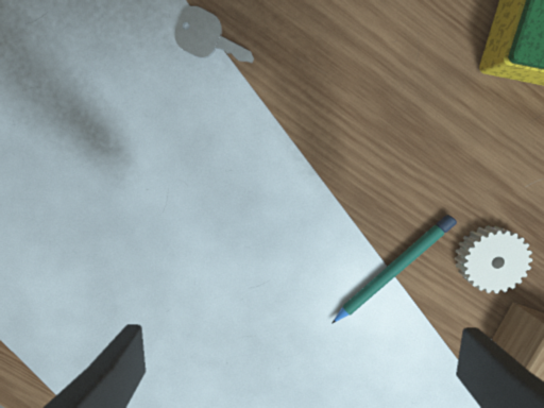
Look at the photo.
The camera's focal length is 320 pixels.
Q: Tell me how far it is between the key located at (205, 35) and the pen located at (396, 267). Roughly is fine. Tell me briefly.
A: I'd say 17 cm.
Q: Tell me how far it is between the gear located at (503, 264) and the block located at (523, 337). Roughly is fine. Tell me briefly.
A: I'd say 4 cm.
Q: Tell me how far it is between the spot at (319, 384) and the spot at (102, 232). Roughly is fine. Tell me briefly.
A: I'd say 18 cm.
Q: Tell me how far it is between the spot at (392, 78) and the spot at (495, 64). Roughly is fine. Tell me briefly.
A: I'd say 5 cm.
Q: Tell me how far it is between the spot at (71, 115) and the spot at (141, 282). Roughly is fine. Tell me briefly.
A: I'd say 11 cm.
